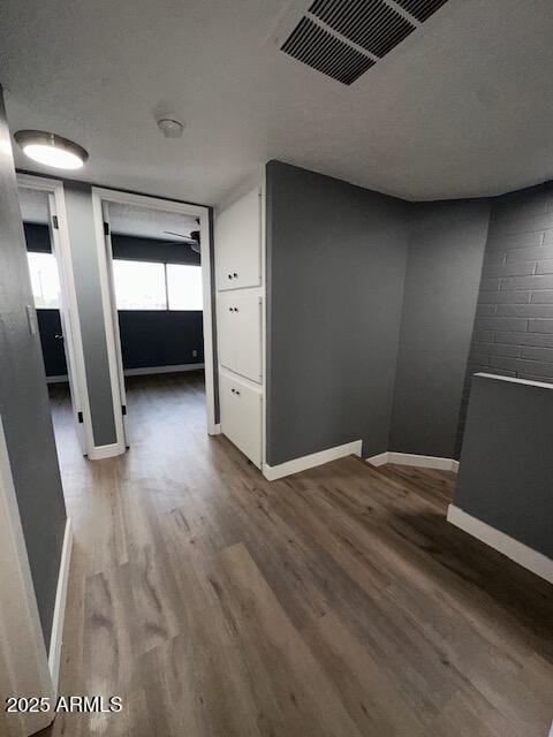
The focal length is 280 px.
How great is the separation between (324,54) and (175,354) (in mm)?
5517

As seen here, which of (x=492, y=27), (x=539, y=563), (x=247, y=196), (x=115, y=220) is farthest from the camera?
(x=115, y=220)

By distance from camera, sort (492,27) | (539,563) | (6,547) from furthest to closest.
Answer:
(539,563) > (492,27) > (6,547)

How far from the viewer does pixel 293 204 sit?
6.48ft

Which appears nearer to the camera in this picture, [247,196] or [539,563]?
[539,563]

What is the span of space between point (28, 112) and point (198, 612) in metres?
2.56

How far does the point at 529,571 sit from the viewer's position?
1.47 m

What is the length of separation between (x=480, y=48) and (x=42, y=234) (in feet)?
19.1

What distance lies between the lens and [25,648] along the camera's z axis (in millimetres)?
856

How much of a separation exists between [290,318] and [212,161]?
1.17 m

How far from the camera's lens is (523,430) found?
148 cm

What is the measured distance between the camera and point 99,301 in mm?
2391

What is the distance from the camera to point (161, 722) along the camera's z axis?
912 mm

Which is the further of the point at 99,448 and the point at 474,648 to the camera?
the point at 99,448

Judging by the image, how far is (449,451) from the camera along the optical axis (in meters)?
2.92

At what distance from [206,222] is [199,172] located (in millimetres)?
698

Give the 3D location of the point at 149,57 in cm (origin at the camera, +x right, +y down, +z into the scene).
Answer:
(-50, -122, 109)

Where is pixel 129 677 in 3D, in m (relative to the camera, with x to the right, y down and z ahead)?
(-0.54, 1.13, 1.02)

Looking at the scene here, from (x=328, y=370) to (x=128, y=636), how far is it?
1.97 metres

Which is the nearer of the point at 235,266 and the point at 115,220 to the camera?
the point at 235,266

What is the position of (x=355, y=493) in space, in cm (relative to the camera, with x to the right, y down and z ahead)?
(60, 95, 212)

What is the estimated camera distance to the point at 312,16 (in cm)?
92

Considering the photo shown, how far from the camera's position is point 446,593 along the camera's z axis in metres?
1.36
